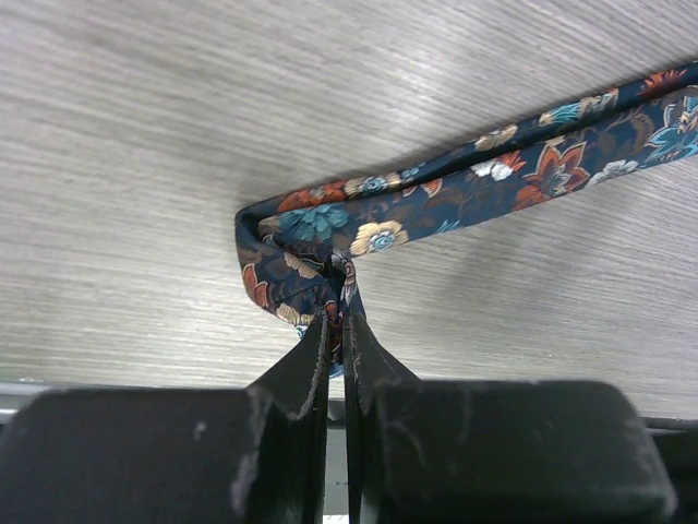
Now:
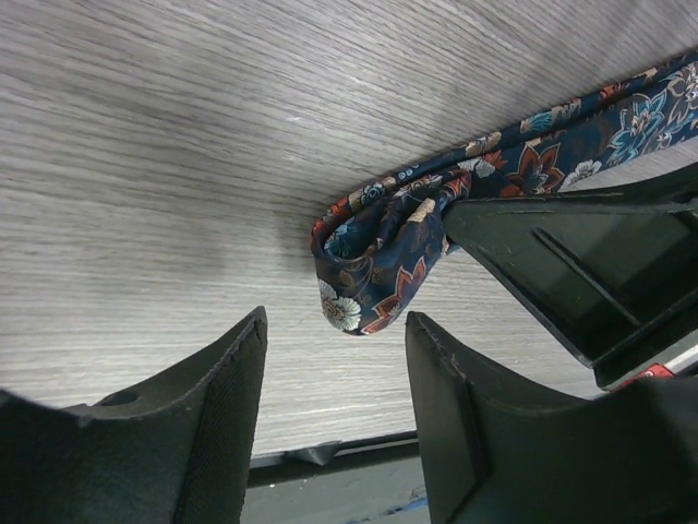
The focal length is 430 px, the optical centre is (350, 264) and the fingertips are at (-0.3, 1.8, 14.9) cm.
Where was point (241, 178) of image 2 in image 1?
[245, 131]
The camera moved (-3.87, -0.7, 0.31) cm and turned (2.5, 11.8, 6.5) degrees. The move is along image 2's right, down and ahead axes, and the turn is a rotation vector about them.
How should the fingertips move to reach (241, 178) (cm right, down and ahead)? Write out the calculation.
In image 1: (245, 131)
Lens distortion: small
With the camera's turn undone = (245, 131) rotated by (-2.5, -11.8, -6.5) degrees = (132, 160)
Disparity in x = 132 - 241 = -109 px
Pixels from centre = 132 - 350 = -218 px
Depth = (focal length * move right - pixels from centre * move ahead) / disparity = (430 * (-3.87) - (-218) * 0.31) / (-109) = (-1664.1 - (-67.58)) / (-109) = -1596.52 / (-109) = 14.6 cm
Right of the camera = (x - centre x) * depth / focal length = (241 - 350) * 14.6 / 430 = -3.7 cm
Down from the camera = (y - centre y) * depth / focal length = (178 - 264) * 14.6 / 430 = -2.9 cm
Offset = (right, down, depth) - fingertips = (-3.7, -2.9, 14.6) - (-0.3, 1.8, 14.9) = (-3.4, -4.7, -0.3) cm
Between the fingers? no
